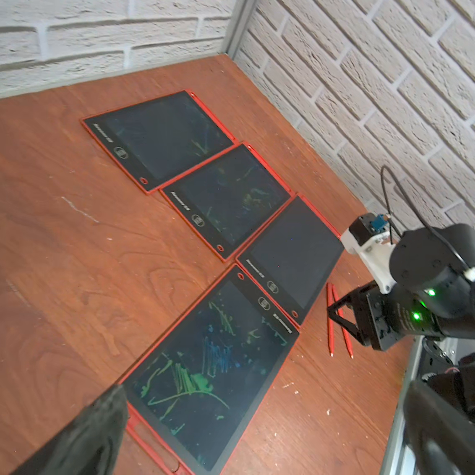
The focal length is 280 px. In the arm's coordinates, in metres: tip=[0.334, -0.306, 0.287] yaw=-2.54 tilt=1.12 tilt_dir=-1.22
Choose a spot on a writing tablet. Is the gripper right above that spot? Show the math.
Writing tablet: pixel (197, 384)
Spot straight below the gripper: (155, 419)
Offset right in the image ≈ 0.040 m
Offset up in the image ≈ 0.032 m
Image right, in the arm's axes = (cos(yaw), sin(yaw)) = (cos(-2.54), sin(-2.54)) = (-0.824, -0.566)
Image up, in the arm's axes = (-sin(yaw), cos(yaw)) = (0.566, -0.824)
Move = offset right × image right + offset up × image up = 0.040 × (-0.824, -0.566) + 0.032 × (0.566, -0.824) = (-0.015, -0.049) m
Goal = tip + move = (0.334, -0.306) + (-0.015, -0.049) = (0.319, -0.355) m
Length of the move = √((-0.015)² + (-0.049)²) = 0.051 m
Lined up (within 0.02 m)? 0.051 ≥ 0.02, so no
